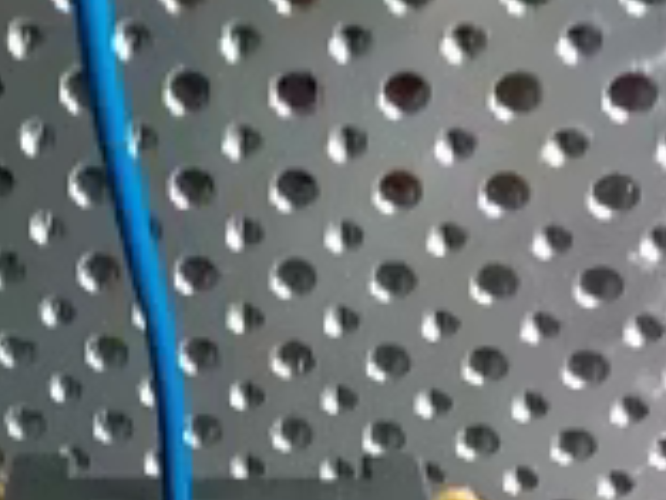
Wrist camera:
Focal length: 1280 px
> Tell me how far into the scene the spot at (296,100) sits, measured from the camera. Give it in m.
0.247 meters
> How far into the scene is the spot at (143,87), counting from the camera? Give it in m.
0.242 meters
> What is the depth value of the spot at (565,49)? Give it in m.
0.240 meters
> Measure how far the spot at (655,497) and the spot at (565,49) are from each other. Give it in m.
0.106 meters
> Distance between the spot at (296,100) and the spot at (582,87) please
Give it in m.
0.052 meters
